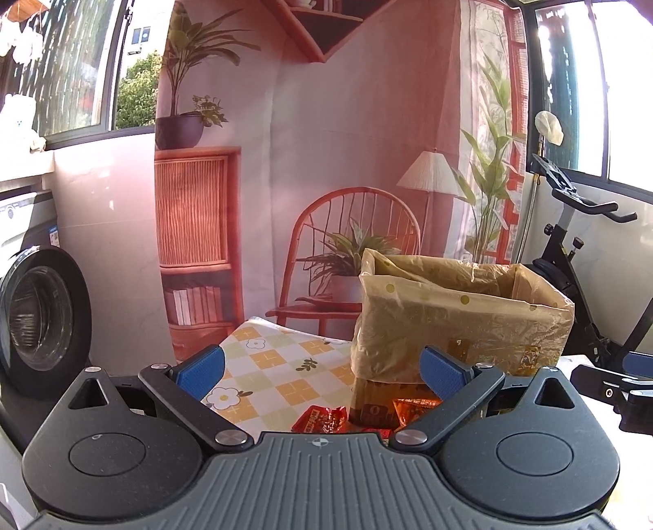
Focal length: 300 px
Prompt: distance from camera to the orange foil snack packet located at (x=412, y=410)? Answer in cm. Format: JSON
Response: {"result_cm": 33.0}

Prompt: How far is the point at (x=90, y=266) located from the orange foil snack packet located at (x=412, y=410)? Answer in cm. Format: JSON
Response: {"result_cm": 114.3}

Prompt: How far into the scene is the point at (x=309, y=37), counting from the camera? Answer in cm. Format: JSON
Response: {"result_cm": 58.8}

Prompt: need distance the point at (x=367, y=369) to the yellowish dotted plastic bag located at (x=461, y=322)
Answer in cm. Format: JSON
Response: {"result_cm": 13.2}

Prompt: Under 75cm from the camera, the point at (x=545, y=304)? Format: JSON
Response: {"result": true}

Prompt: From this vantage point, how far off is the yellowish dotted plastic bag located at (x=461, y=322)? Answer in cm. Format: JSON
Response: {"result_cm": 32.6}

